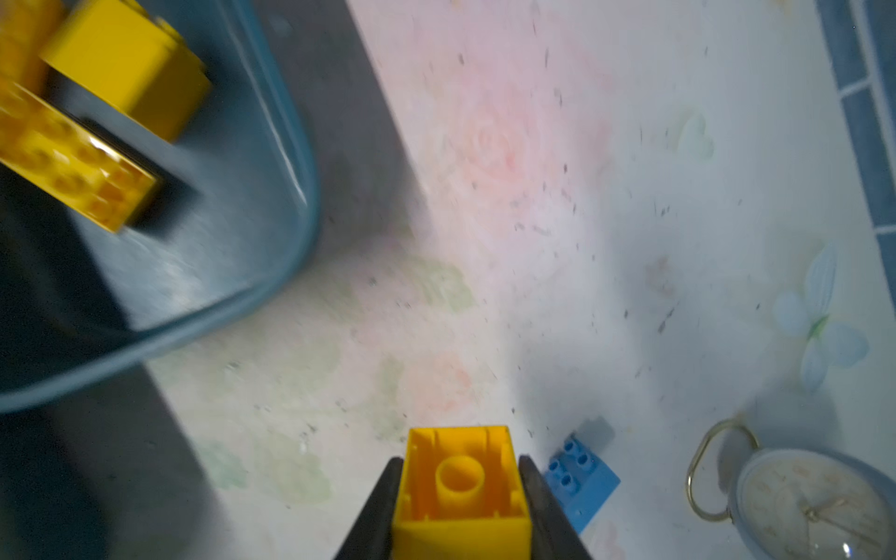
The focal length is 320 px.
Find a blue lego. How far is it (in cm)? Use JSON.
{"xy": [580, 477], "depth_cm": 20.2}
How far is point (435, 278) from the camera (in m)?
0.204
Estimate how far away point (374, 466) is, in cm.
19.8
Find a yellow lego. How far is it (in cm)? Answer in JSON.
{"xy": [462, 508], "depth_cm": 7.5}
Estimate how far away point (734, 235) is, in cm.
25.7
